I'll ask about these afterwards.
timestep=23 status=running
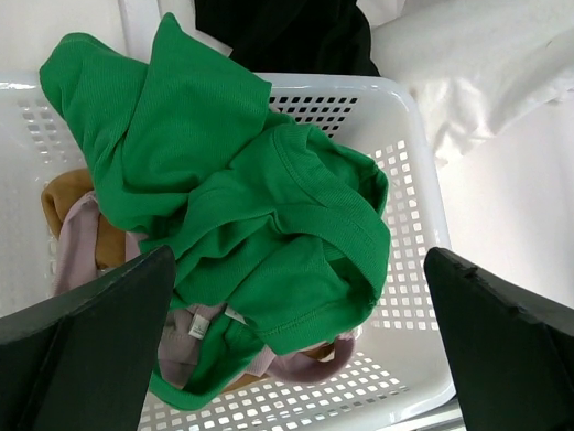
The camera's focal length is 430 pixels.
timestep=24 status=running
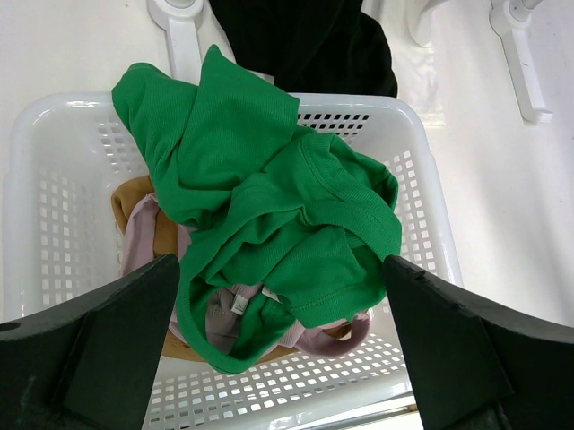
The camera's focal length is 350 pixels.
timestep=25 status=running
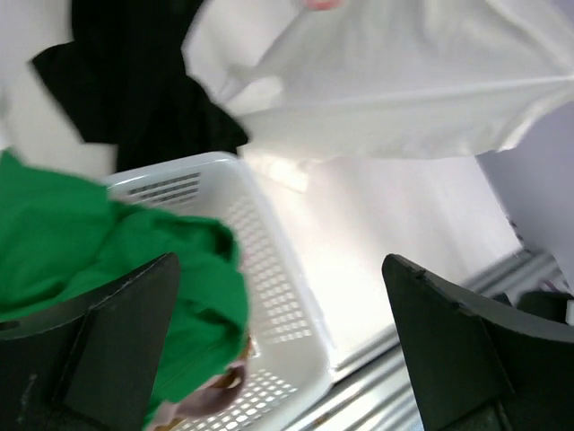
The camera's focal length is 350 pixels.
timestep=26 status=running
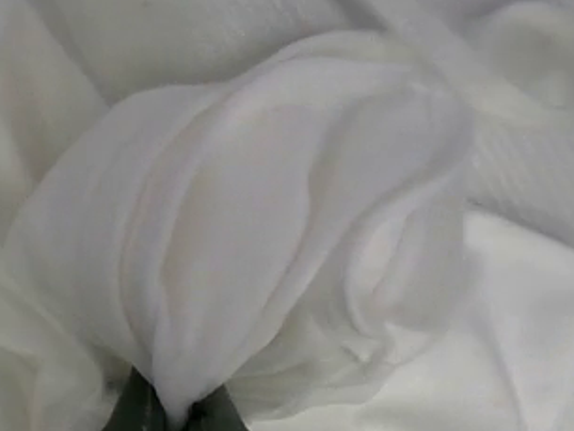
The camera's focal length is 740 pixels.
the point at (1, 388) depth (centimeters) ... 16
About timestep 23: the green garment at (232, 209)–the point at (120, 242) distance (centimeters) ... 10
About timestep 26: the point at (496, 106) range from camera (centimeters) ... 20
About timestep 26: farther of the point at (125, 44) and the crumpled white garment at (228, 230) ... point at (125, 44)
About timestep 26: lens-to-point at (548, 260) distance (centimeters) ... 20
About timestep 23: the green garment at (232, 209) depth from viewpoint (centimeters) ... 28
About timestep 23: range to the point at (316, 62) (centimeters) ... 38
